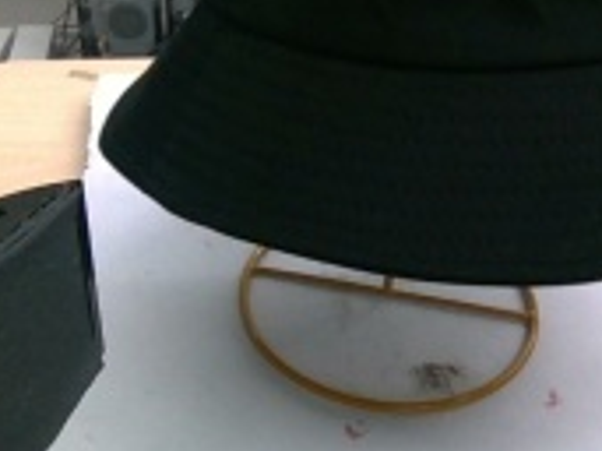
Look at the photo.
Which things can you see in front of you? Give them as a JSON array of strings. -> ["black hat", "gold-coloured ring-shaped stand base", "white surface", "light wooden surface", "dark gripper part"]
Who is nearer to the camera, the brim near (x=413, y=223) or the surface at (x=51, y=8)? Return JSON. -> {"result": "brim near (x=413, y=223)"}
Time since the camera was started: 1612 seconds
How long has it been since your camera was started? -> 1612 seconds
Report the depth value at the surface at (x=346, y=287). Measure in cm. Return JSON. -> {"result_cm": 42.2}
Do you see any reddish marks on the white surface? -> Yes, a few small ones.
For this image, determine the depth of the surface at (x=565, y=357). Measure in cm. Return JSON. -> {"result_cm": 38.5}
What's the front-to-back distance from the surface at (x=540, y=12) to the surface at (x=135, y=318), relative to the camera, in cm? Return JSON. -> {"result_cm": 17.1}
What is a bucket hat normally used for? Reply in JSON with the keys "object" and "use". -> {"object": "bucket hat", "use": "worn on the head for shade or style"}
